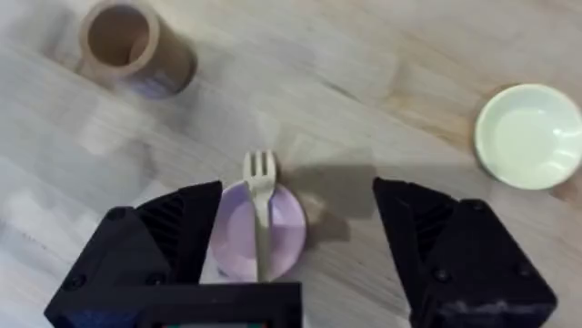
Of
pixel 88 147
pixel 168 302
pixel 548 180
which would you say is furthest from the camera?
pixel 88 147

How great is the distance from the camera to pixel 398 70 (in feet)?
0.885

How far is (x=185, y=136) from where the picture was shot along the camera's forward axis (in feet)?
0.915

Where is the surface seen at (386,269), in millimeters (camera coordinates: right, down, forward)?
(71, 86, 260)

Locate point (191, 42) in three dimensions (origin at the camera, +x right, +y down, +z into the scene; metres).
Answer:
(-0.088, -0.099, 0.284)

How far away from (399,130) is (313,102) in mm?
73

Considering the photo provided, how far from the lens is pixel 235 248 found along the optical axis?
0.264 m

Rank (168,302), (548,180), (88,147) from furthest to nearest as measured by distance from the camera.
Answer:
(88,147), (548,180), (168,302)

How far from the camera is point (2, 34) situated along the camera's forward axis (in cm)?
29.6

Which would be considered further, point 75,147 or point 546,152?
point 75,147

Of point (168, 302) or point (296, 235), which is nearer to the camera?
point (168, 302)

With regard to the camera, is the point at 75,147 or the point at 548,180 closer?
the point at 548,180

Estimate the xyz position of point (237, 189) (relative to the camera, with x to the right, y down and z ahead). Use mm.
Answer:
(-45, 24, 263)

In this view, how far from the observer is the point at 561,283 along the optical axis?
0.824 feet

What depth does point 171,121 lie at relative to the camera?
281 millimetres

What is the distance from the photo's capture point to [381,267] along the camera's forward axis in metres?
0.261

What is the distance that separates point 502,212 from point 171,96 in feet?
0.928

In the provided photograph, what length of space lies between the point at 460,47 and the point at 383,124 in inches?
3.44

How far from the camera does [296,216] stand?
0.845 ft

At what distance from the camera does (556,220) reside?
0.254m

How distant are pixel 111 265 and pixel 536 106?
0.295m

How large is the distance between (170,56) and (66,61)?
0.387 ft

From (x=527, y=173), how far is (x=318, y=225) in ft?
0.537
